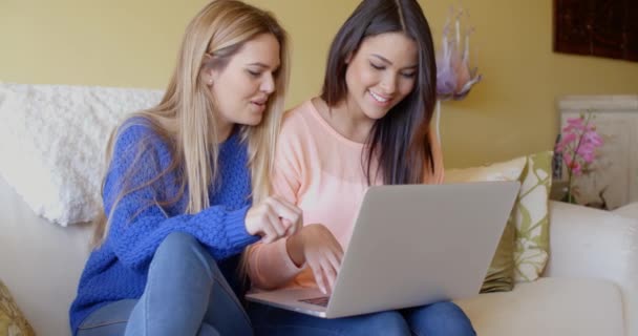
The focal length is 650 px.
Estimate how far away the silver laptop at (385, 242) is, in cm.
95.4
